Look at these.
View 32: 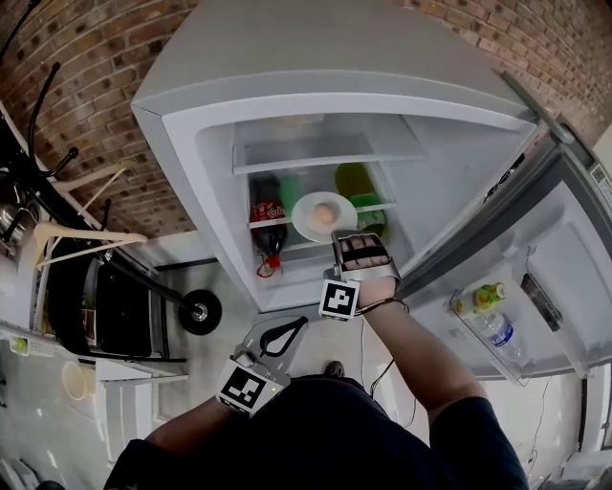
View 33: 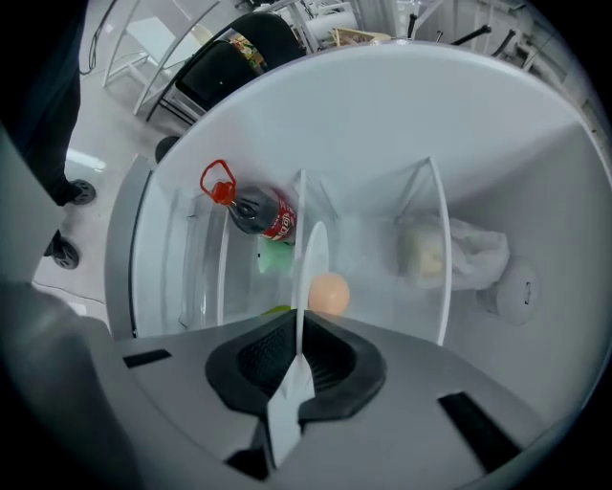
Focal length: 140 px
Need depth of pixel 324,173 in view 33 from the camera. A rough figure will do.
23 cm
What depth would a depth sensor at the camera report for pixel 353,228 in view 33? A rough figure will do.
45 cm
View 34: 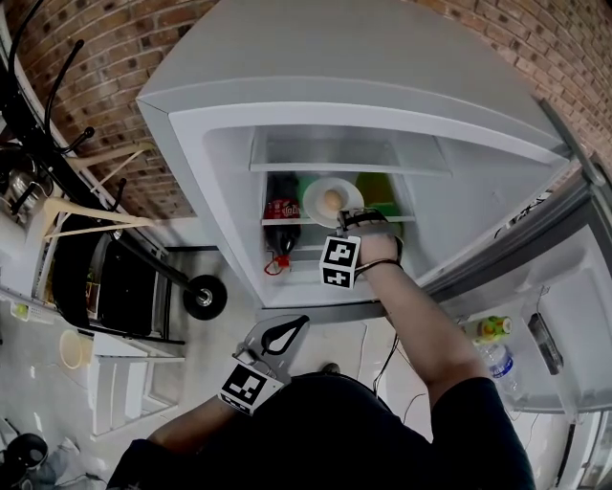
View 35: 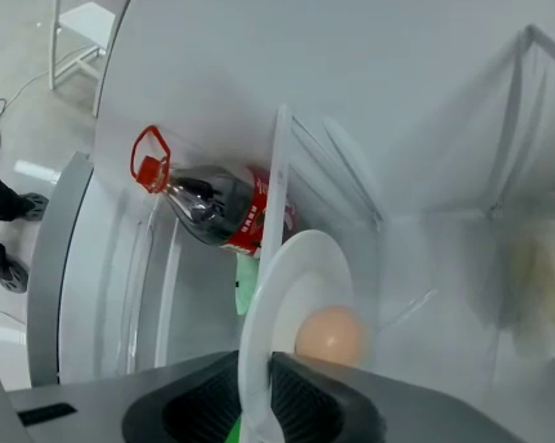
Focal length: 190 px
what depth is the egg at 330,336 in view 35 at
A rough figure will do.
11 cm
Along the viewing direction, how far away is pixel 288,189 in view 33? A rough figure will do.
28 cm
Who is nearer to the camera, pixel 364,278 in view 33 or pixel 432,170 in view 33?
Pixel 432,170 in view 33
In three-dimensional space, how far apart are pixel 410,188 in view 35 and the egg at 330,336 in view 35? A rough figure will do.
24 cm
